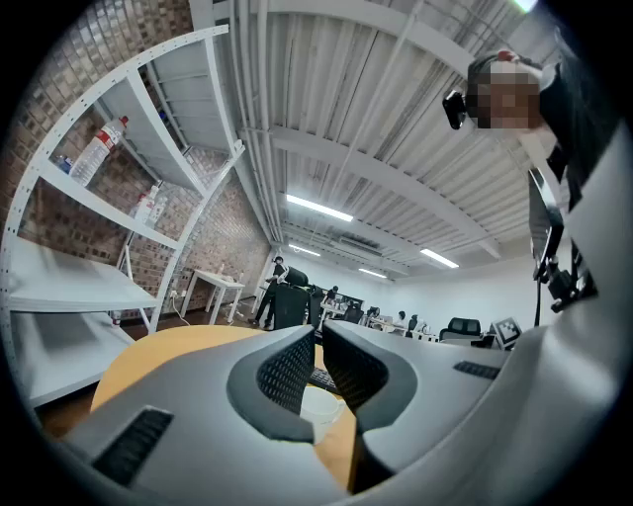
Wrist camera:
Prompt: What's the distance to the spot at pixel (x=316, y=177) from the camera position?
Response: 241.5 cm

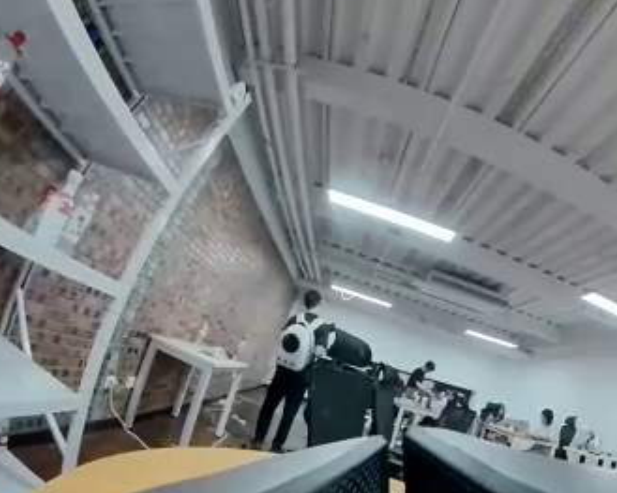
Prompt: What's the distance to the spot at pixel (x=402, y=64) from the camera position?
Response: 169.5 cm

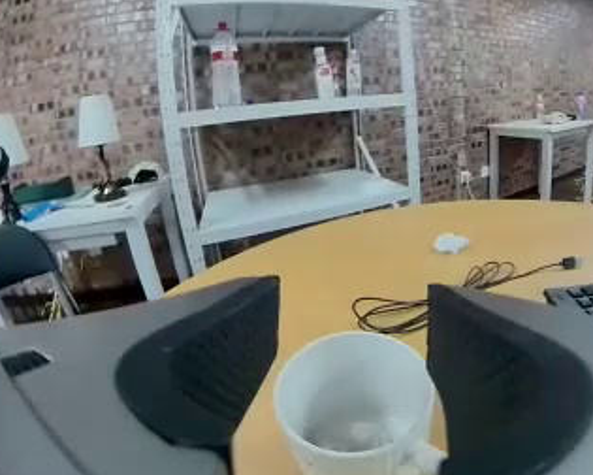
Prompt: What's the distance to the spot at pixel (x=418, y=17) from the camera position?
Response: 135.3 cm

